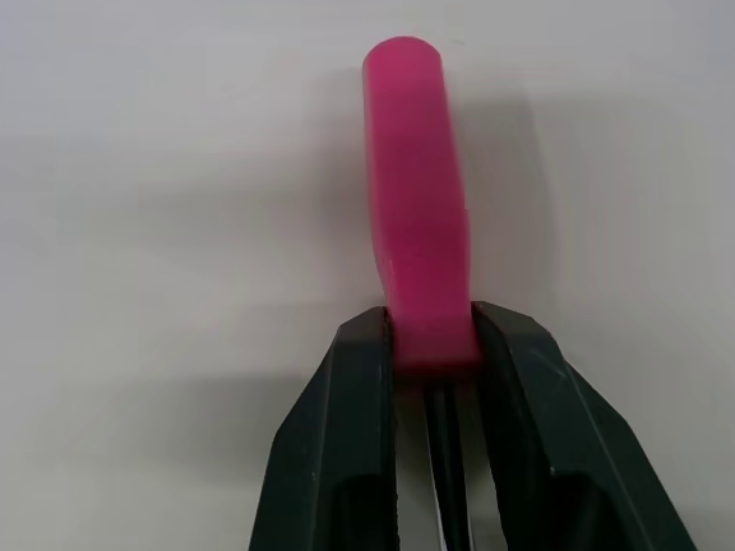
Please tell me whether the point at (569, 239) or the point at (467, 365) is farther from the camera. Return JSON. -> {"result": "point at (569, 239)"}
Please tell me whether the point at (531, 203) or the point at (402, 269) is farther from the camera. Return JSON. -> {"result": "point at (531, 203)"}
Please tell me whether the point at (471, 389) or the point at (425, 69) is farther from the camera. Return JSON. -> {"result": "point at (425, 69)"}
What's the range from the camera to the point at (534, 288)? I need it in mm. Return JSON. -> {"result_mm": 105}
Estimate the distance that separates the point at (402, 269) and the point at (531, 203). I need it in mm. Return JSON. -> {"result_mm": 46}
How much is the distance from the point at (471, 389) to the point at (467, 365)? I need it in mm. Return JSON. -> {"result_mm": 8}
